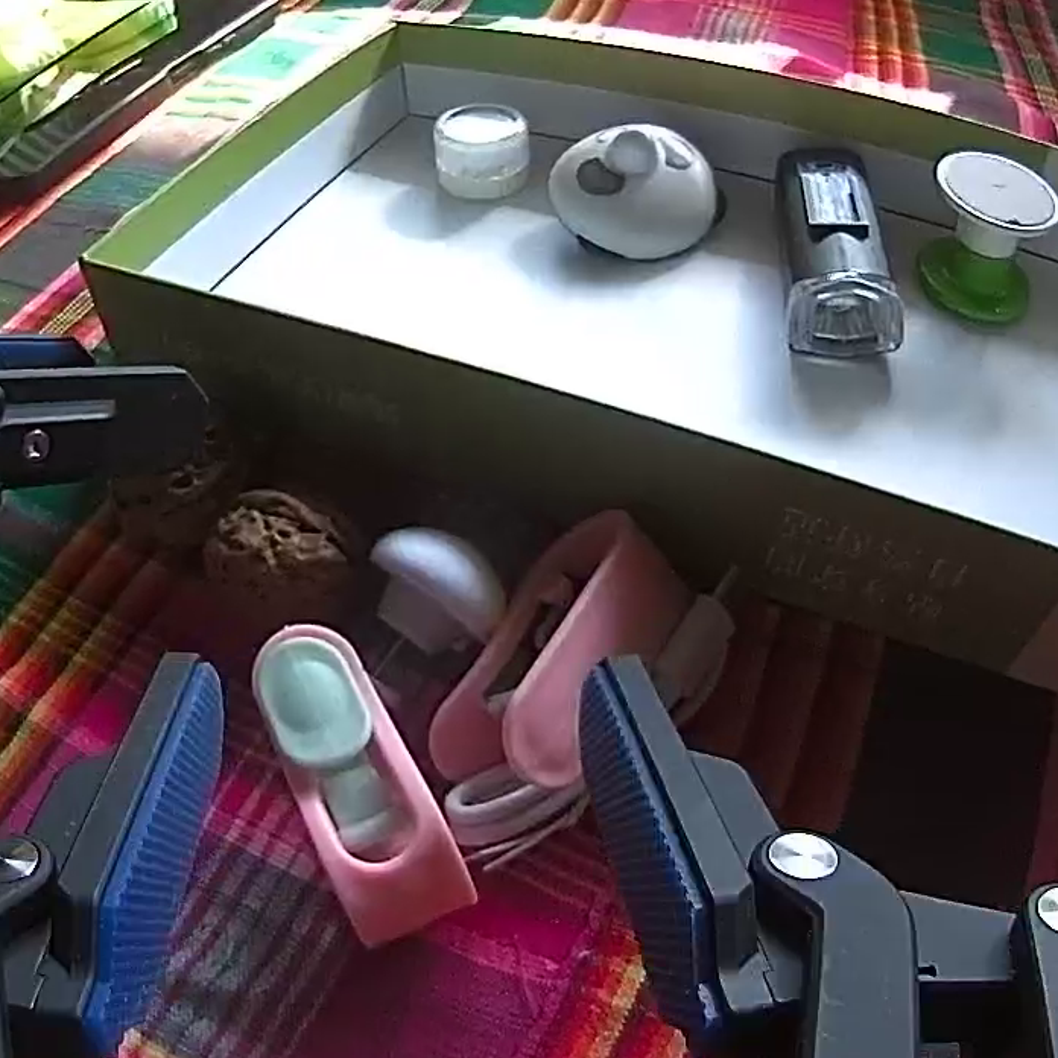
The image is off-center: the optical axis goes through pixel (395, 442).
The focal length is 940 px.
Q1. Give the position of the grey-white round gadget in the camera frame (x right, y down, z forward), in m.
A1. (0.061, -0.062, 0.225)

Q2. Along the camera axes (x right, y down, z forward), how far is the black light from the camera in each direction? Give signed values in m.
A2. (0.101, -0.043, 0.192)

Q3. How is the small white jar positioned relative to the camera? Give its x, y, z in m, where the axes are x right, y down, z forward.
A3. (0.024, -0.079, 0.248)

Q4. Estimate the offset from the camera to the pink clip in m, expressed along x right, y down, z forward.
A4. (-0.004, 0.054, 0.125)

